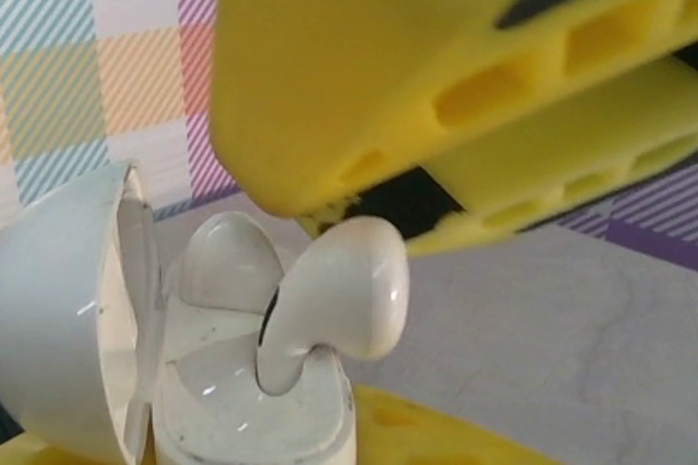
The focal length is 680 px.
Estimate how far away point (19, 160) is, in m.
0.555
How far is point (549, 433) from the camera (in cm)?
36.5
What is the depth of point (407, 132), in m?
0.065
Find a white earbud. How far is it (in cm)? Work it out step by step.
Location: (230, 268)
Opposite edges: (226, 307), (236, 214)
Apparent span = √((236 - 226)² + (307 - 214)²) = 94 px
True span ≈ 1.2 cm
Distance from the camera = focal length × true span / apparent span = 680 × 1.2 / 94 = 8.7 cm
